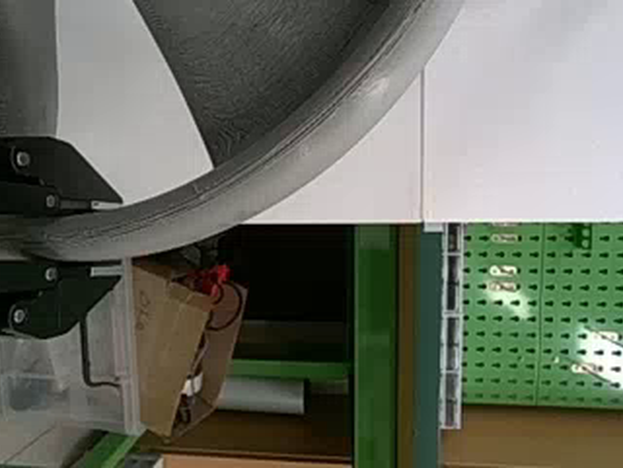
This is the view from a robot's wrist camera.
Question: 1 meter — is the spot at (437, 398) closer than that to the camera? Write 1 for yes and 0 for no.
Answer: 1

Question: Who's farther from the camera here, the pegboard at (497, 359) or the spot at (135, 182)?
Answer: I'd go with the pegboard at (497, 359).

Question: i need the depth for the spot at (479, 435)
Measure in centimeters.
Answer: Looks like 118.4 centimeters.

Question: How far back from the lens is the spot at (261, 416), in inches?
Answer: That's 51.5 inches.

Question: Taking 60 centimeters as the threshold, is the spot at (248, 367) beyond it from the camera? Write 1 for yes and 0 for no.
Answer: 1

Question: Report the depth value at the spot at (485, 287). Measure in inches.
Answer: Roughly 52.7 inches.

